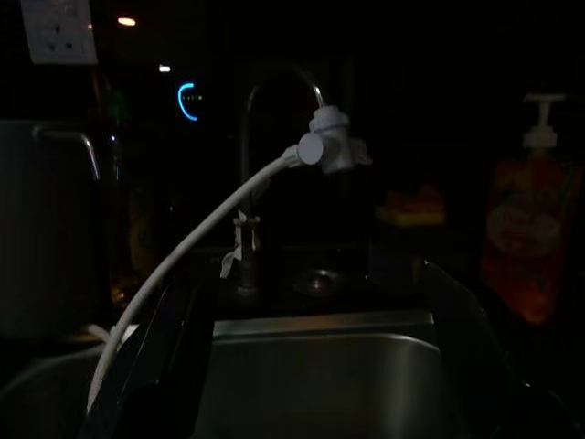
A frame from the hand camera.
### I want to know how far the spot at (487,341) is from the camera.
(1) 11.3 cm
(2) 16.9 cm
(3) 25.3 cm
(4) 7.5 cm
4

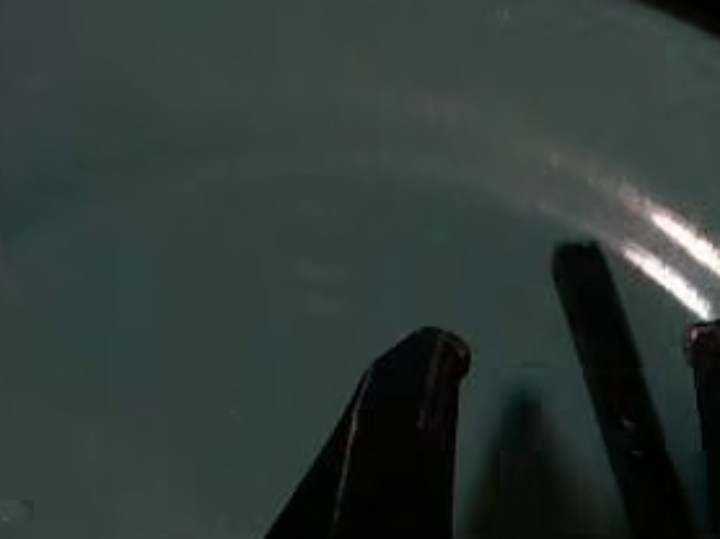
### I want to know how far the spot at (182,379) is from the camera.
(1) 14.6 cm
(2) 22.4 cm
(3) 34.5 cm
1

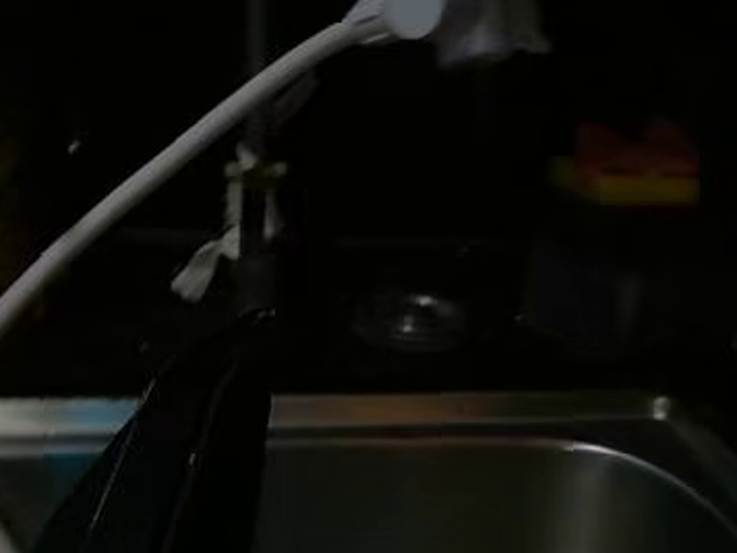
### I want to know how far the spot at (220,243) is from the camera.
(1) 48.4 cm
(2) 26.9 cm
1

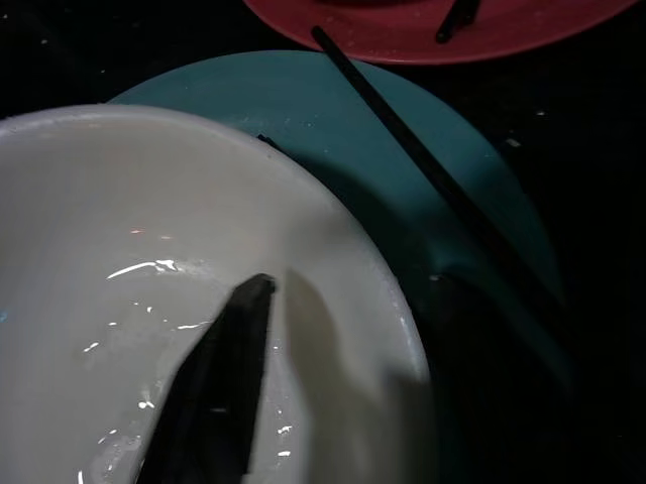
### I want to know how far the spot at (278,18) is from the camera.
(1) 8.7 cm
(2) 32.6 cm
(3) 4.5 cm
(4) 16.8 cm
4

